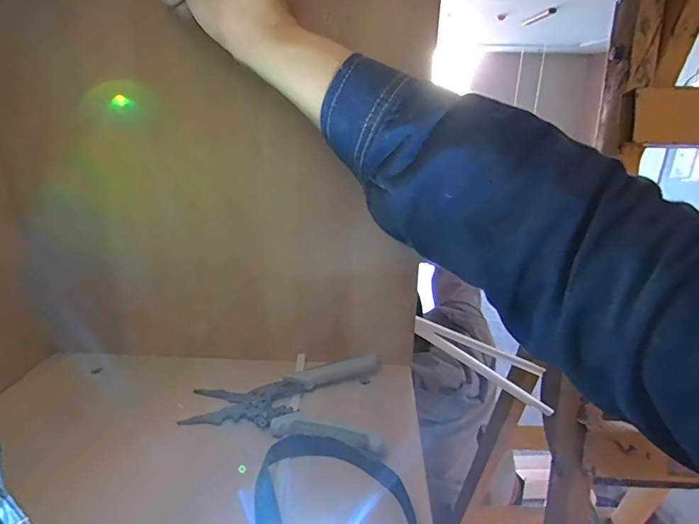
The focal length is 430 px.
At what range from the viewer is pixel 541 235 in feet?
0.861

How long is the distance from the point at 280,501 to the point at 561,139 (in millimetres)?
322

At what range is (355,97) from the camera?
294mm

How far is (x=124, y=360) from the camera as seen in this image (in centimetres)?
47.8

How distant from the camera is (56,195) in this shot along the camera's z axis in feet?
1.416

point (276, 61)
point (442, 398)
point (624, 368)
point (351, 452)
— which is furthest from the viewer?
point (442, 398)

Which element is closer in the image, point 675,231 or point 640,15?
point 675,231

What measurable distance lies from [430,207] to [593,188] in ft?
0.318

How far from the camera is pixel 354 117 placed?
297mm

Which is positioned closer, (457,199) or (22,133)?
(457,199)

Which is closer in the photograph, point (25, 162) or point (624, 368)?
point (624, 368)

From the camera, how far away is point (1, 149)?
40.8 centimetres

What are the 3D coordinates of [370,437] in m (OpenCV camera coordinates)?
(0.017, 0.144, 0.357)

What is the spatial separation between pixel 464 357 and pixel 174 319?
13.26 inches

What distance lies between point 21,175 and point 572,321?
0.492 m

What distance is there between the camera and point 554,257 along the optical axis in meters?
0.259

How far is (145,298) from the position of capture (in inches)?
18.83

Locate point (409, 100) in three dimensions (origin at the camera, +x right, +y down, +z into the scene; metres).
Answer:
(0.040, -0.109, 0.291)

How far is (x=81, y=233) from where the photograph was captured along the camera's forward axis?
0.448 metres

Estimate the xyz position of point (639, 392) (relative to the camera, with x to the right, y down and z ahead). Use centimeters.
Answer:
(16.0, 7.2, 24.0)

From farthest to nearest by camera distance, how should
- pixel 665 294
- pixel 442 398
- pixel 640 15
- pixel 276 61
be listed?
pixel 442 398
pixel 640 15
pixel 276 61
pixel 665 294

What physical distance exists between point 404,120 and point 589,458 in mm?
392

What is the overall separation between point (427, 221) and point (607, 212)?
0.346 ft
